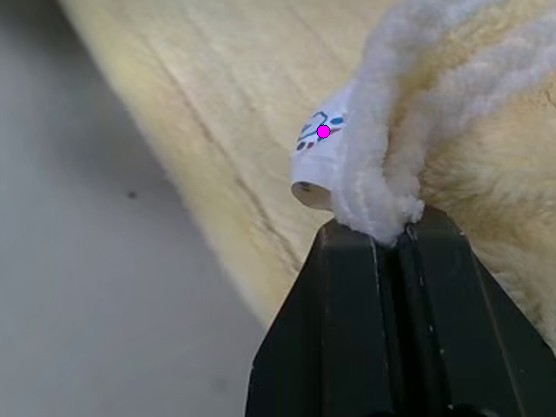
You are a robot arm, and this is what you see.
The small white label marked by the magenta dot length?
1.6 centimeters
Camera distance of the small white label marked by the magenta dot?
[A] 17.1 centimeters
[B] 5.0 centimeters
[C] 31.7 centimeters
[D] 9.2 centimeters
D
